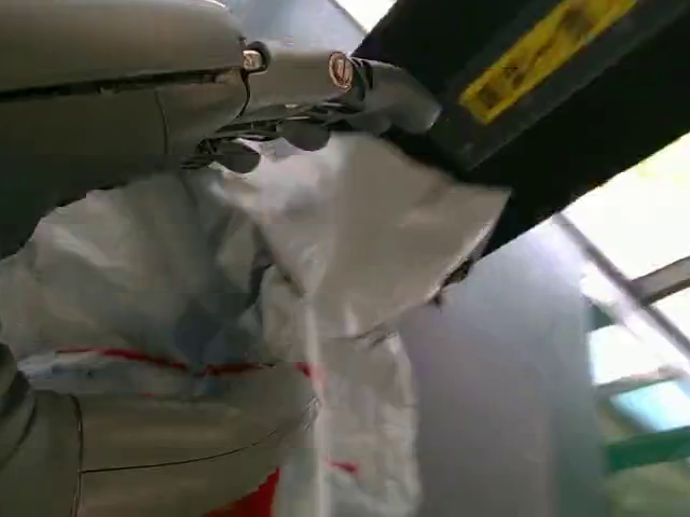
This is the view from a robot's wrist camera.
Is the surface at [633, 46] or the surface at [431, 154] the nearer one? the surface at [633, 46]
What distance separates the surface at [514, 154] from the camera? 21.2 cm
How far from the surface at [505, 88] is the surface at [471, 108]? 1.6 cm
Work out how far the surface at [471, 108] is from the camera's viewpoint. 21.1 cm
